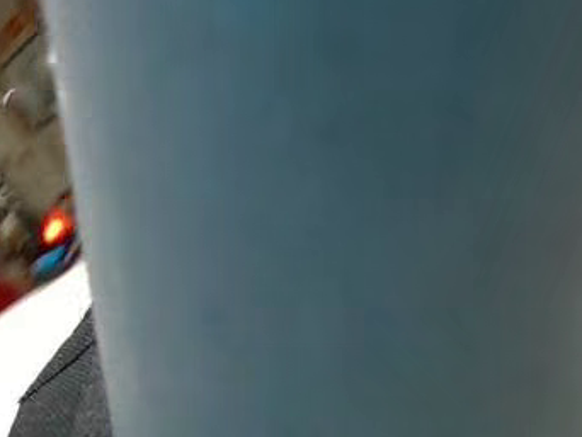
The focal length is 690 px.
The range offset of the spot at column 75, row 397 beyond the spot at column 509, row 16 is 36 millimetres.
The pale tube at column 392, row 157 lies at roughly 45 millimetres from the camera.
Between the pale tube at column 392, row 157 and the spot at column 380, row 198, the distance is 3 millimetres.
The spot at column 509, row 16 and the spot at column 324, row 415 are 33 millimetres apart.
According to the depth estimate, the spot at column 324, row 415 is 55 millimetres from the camera.
